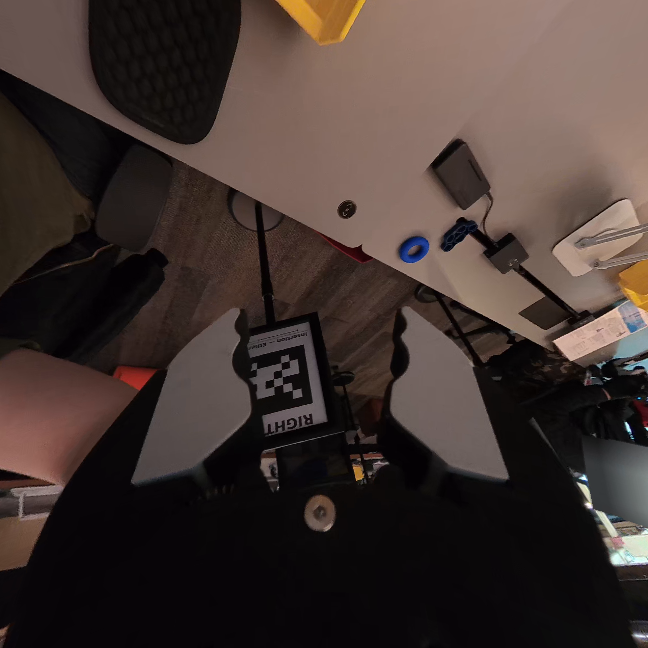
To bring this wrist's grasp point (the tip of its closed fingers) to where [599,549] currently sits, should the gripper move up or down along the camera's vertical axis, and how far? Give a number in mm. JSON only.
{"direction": "down", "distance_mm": 47}

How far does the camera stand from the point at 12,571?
1.132 metres

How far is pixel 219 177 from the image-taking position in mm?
416

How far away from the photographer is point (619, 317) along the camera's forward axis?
3.317ft

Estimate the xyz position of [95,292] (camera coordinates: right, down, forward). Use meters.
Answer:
(-0.531, -0.074, 0.632)

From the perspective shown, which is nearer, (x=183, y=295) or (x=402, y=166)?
(x=402, y=166)

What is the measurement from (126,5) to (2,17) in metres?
0.126

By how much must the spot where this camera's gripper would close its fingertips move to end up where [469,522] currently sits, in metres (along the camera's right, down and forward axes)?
(0.028, 0.043, -0.096)

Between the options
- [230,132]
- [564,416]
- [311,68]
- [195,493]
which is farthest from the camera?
[564,416]

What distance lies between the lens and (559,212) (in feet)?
2.058

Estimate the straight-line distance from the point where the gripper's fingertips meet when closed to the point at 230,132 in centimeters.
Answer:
36.6

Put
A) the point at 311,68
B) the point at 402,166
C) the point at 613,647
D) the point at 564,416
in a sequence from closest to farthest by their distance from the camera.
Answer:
the point at 613,647, the point at 311,68, the point at 402,166, the point at 564,416

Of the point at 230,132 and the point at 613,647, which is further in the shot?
the point at 230,132

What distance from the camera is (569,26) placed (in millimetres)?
375

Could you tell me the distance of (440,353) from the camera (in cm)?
9.6

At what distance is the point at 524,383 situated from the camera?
1599mm

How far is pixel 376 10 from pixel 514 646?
1.601 ft

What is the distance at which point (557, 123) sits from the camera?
1.552 feet

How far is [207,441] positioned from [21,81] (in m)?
0.629

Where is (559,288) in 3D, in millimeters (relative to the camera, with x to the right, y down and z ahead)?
(749, -112, 865)

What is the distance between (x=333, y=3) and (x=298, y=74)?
8.5cm

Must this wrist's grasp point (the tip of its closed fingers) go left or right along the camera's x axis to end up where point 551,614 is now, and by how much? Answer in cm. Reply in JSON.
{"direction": "right", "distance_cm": 3.4}

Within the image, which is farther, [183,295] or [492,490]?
[183,295]

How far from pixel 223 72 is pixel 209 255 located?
1105 mm

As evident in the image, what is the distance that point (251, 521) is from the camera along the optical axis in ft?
0.161

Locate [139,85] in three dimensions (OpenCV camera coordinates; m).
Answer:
(-0.210, -0.271, 0.310)

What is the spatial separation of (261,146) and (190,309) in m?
1.385
